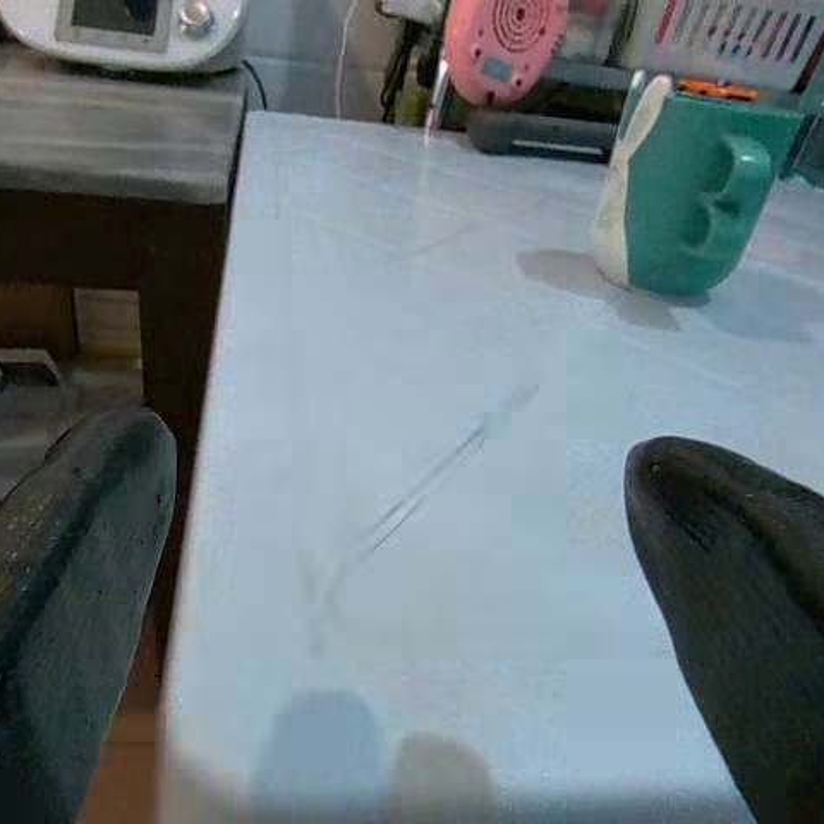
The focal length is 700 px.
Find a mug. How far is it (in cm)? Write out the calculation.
Pixel: (682, 193)
Opposite edges: (615, 152), (755, 220)
Apparent size = √((755 - 615)² + (220 - 152)²) = 156 px
Real size ≈ 7.8 cm
Depth = focal length × real size / apparent size = 700 × 7.8 / 156 = 35.0 cm
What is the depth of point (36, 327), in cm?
101.7
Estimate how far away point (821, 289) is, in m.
0.434
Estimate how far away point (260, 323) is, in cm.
29.1
